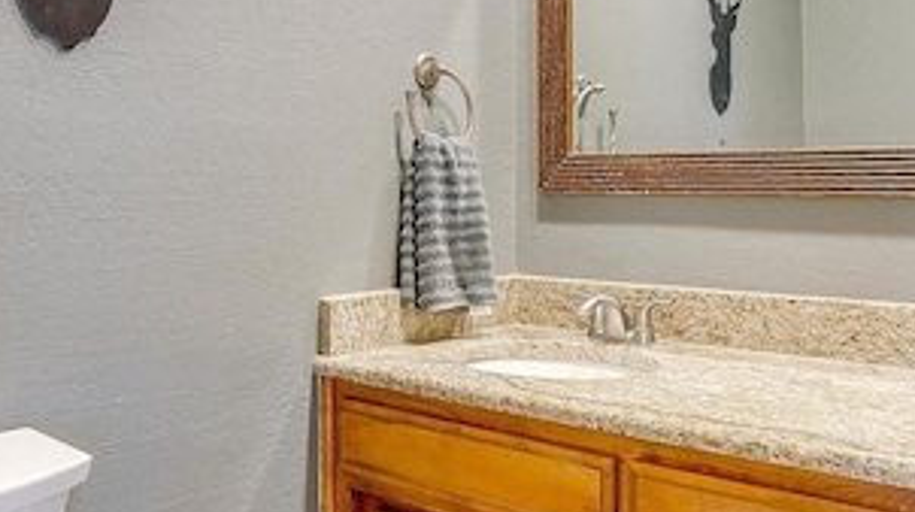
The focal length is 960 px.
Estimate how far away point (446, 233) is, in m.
1.93
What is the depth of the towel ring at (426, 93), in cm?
198.7
